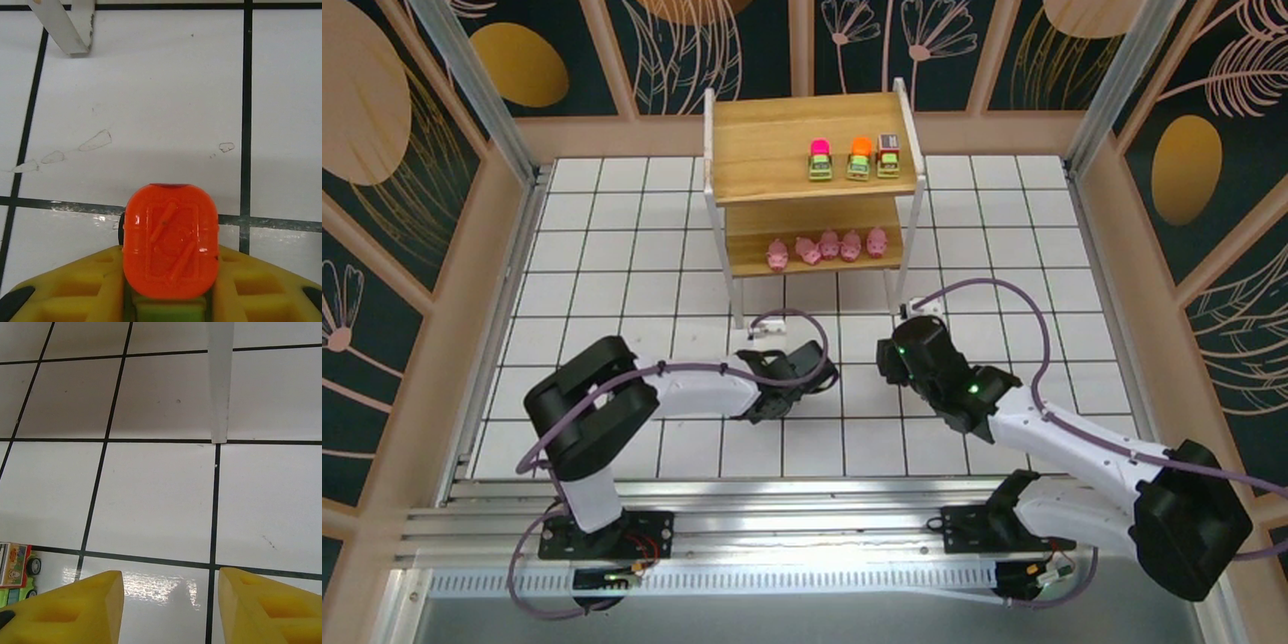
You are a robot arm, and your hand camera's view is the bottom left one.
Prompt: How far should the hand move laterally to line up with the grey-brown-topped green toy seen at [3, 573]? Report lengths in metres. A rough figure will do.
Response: Just about 0.11 m to the left.

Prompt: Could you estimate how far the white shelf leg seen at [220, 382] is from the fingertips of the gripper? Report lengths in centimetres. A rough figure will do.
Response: Approximately 11 cm.

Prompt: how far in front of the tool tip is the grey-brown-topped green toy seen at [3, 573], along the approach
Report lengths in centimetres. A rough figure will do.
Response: 6 cm.

